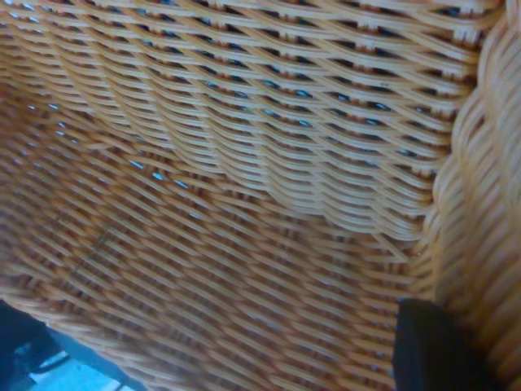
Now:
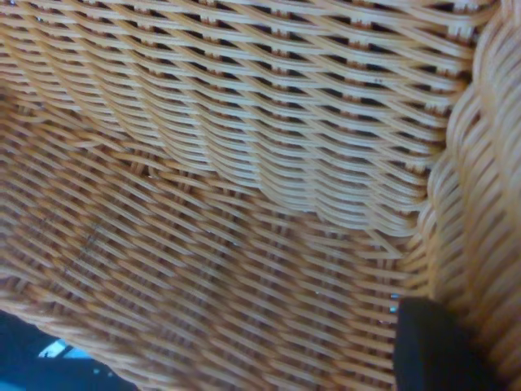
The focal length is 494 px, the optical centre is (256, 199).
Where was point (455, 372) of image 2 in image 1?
on the gripper
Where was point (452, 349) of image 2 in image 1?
on the gripper
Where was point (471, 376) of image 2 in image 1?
on the gripper
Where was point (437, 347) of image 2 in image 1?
on the gripper
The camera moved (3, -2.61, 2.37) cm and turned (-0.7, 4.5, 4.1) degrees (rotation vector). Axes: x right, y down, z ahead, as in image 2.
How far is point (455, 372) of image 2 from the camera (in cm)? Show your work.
Match in image 1: it moves with the camera, so can't triangulate
Depth by eye ≈ 8.6 cm
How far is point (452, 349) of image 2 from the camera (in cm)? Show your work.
Match in image 1: it moves with the camera, so can't triangulate
Depth by eye ≈ 9.5 cm
